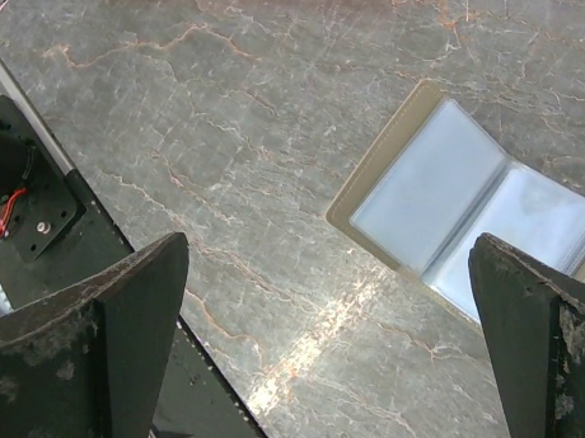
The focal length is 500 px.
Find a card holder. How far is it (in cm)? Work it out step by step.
Location: (476, 208)
Edge pixels: (430, 288), (519, 161)
Size in the image = sqrt((519 - 430)^2 + (288 - 161)^2) = 155 px
Real size: about 9.6 cm
Distance = focal length * real size / size in the image = 500 * 9.6 / 155 = 31.0 cm
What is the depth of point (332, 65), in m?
0.393
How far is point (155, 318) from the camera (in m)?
0.123
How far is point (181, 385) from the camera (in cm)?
35.1
